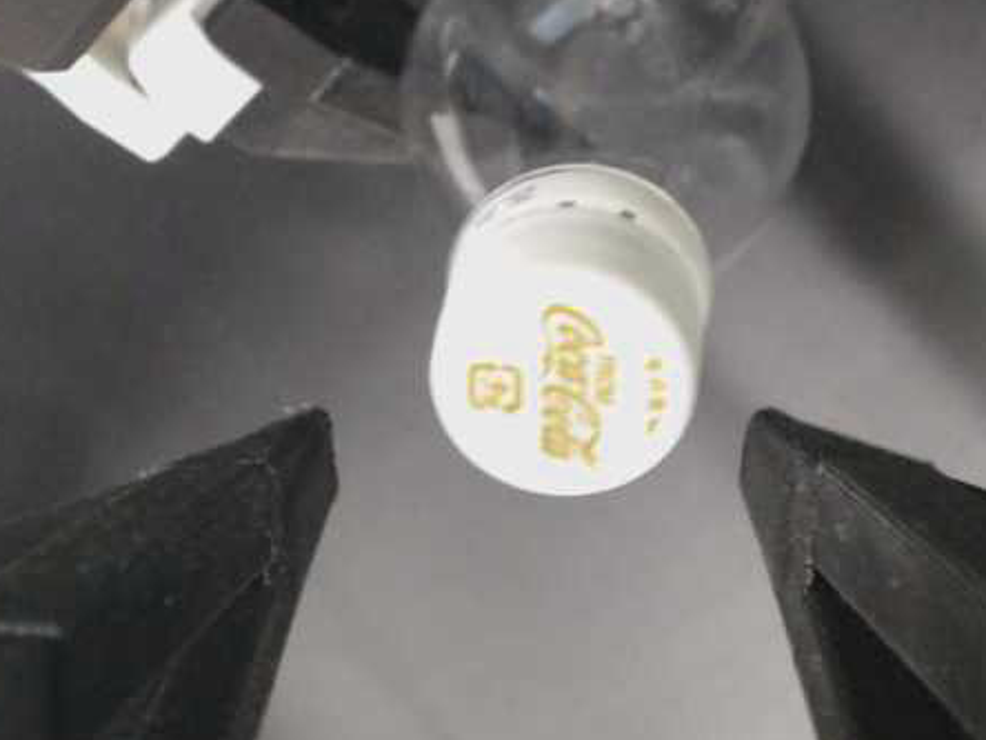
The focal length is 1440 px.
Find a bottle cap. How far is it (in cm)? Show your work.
Position in the image: (565, 367)
Edges: (544, 494), (598, 168)
Size in pixels = √((598 − 544)² + (494 − 168)²) = 330 px
Real size ≈ 3.9 cm
Distance = focal length × real size ÷ size in pixels = 1440 × 3.9 ÷ 330 = 17.0 cm
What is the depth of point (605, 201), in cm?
16.7
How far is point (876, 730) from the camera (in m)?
0.123
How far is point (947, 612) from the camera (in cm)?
10.0
